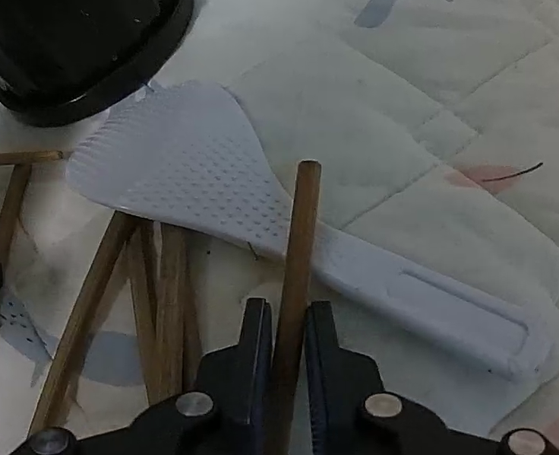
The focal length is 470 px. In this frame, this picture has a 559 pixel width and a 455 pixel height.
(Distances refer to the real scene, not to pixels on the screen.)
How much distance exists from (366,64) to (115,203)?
10.3 cm

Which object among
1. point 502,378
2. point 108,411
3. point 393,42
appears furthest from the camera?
point 393,42

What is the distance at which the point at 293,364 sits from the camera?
4.55 inches

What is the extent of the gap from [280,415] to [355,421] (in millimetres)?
37

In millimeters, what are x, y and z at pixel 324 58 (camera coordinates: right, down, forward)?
(17, -65, 171)

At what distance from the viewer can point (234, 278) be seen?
0.474 feet

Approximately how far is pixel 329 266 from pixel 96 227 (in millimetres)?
88

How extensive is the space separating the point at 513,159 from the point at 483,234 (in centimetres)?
2.9

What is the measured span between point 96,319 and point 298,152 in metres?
0.089

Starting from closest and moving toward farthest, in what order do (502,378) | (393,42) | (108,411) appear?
(502,378)
(108,411)
(393,42)

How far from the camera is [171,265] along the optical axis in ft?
0.480

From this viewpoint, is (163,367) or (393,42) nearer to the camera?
(163,367)

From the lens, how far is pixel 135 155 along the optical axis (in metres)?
0.158

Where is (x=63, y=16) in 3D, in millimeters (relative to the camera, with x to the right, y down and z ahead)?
(-82, -77, 148)

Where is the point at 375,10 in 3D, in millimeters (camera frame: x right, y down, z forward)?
(40, -89, 175)

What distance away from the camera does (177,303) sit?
0.460ft

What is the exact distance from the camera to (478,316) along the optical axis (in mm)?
121

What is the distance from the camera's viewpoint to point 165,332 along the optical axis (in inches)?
5.33

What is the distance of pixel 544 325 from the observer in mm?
116

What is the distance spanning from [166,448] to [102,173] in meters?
0.108

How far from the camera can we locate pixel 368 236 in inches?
5.50
